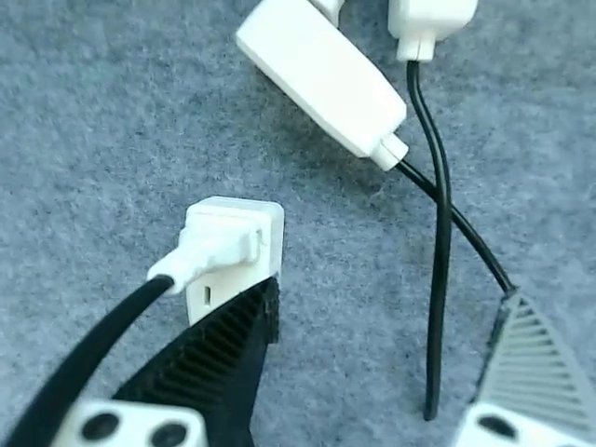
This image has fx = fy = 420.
Which is nearer to us in this shot, point (532,272) or point (55,284)?
[A] point (532,272)
[B] point (55,284)
A
Which is nearer to us in this shot, point (135,433) or point (403,316)?
[A] point (135,433)
[B] point (403,316)
A
What depth would a depth sensor at the camera report for point (142,203)?
[A] 15.4 centimeters
[B] 9.1 centimeters
A
